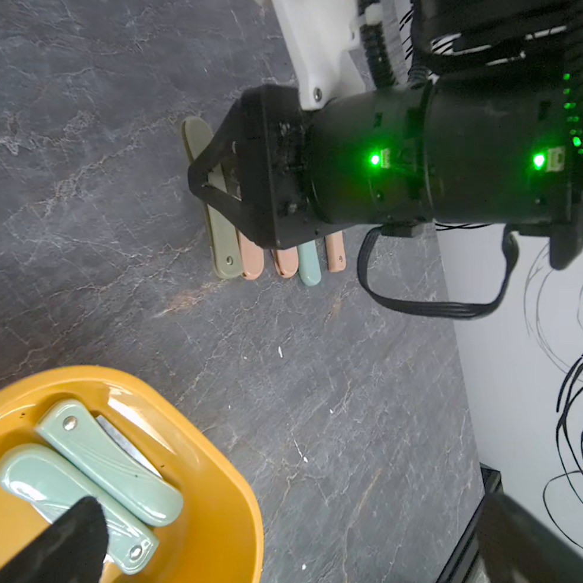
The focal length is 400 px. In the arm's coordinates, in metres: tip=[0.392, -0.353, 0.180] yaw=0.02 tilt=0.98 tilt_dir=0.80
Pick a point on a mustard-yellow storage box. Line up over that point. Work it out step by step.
Mustard-yellow storage box: at (219, 481)
Spot straight below the gripper: (67, 429)
Error right in the image ≈ 0.061 m
Error up in the image ≈ -0.026 m
Image right, in the arm's axes = (cos(yaw), sin(yaw)) = (cos(0.02), sin(0.02)) = (1.000, 0.020)
Image up, in the arm's axes = (-sin(yaw), cos(yaw)) = (-0.020, 1.000)
Move = error right × image right + error up × image up = 0.061 × (1.000, 0.020) + (-0.026) × (-0.020, 1.000) = (0.062, -0.025) m
Target = tip + move = (0.392, -0.353) + (0.062, -0.025) = (0.454, -0.378) m
Length of the move = √(0.062² + (-0.025)²) = 0.067 m
Lined up to begin with (within 0.02 m)? 0.067 ≥ 0.02, so no
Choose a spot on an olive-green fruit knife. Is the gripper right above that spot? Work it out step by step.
Olive-green fruit knife: at (223, 241)
Spot straight below the gripper: (67, 429)
Error right in the image ≈ 0.096 m
Error up in the image ≈ 0.111 m
Image right, in the arm's axes = (cos(yaw), sin(yaw)) = (cos(0.02), sin(0.02)) = (1.000, 0.020)
Image up, in the arm's axes = (-sin(yaw), cos(yaw)) = (-0.020, 1.000)
Move = error right × image right + error up × image up = 0.096 × (1.000, 0.020) + 0.111 × (-0.020, 1.000) = (0.094, 0.113) m
Target = tip + move = (0.392, -0.353) + (0.094, 0.113) = (0.486, -0.240) m
Length of the move = √(0.094² + 0.113²) = 0.147 m
Lined up (within 0.02 m)? 0.147 ≥ 0.02, so no
